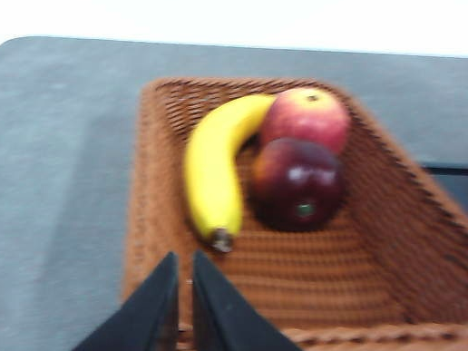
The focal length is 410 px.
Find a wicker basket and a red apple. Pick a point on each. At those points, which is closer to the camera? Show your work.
Wicker basket: at (366, 290), depth ≈ 25.8 cm
Red apple: at (304, 113), depth ≈ 32.1 cm
Comparison: 25.8 < 32.1
Closer: wicker basket
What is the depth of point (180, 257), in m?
0.26
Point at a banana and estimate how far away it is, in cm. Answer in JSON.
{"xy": [216, 141], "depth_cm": 32.3}
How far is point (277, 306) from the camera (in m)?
0.24
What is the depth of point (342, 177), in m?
0.28
